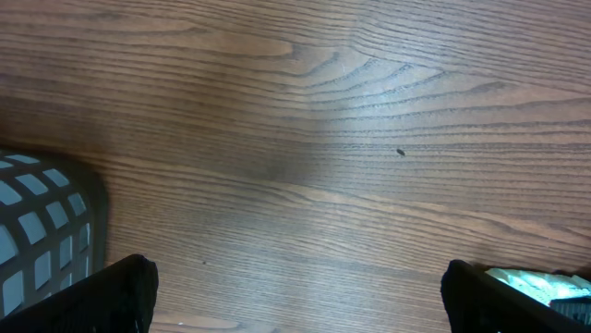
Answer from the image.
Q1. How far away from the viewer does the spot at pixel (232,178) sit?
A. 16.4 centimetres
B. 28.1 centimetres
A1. B

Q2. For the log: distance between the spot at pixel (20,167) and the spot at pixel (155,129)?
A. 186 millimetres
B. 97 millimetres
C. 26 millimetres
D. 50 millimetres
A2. B

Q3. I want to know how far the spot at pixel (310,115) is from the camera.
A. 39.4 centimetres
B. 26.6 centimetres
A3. B

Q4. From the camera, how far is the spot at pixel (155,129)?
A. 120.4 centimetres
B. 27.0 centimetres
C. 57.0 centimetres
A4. B

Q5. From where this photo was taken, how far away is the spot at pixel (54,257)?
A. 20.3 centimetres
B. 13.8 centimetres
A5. A

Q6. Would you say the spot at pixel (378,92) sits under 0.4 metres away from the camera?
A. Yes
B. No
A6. A

